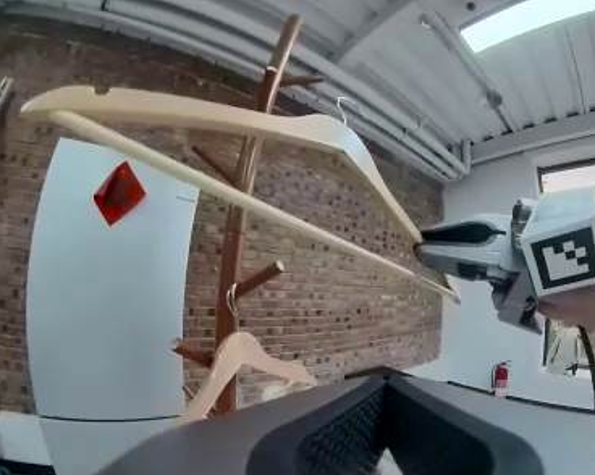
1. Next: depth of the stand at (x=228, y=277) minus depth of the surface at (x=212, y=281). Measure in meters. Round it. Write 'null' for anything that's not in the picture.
-1.1 meters
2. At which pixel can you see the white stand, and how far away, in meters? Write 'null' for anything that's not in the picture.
null
